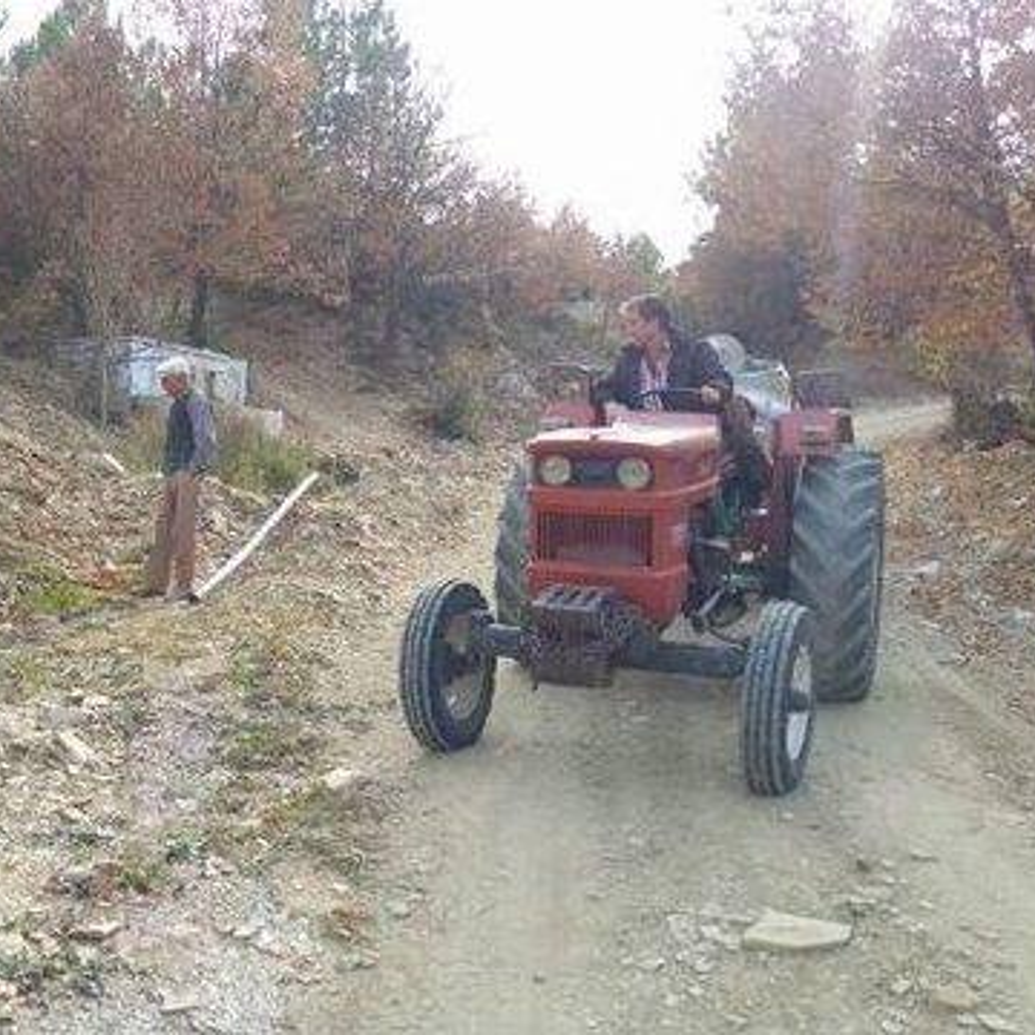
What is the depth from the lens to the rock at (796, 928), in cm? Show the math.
Edges: (747, 925), (848, 942)
True size across the view ≈ 32.5 cm
Size in pixels = sqrt((848 - 747)^2 + (942 - 925)^2) = 102 px
Focal length ≈ 1420 px
Depth = focal length * true size / size in pixels = 1420 * 32.5 / 102 = 452.5 cm
